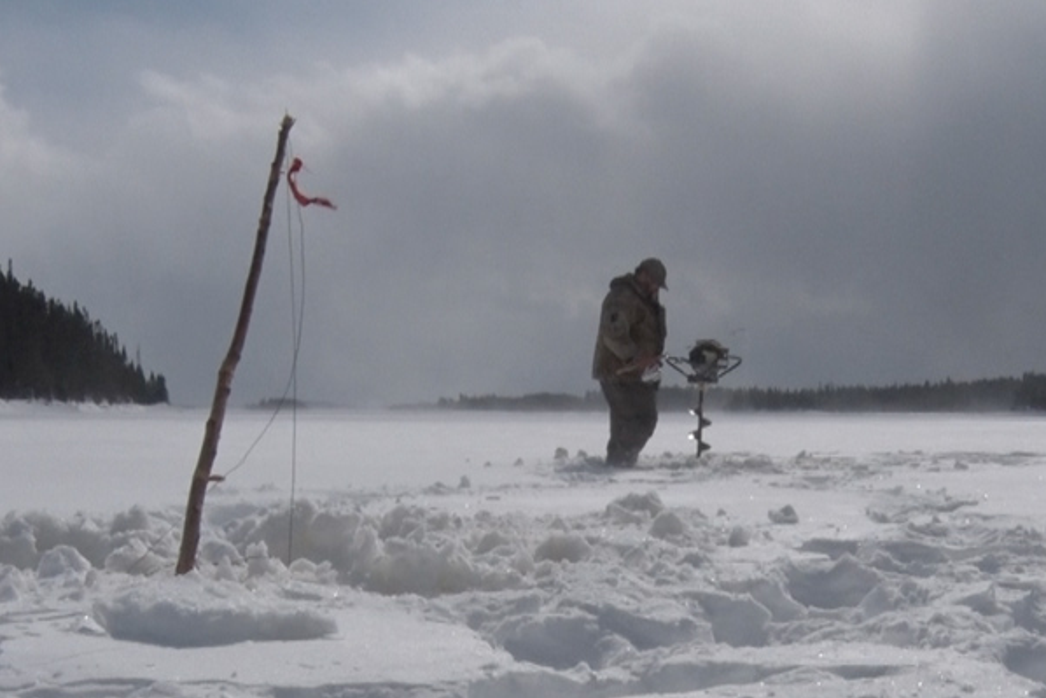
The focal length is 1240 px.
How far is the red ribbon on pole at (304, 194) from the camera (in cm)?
654.7
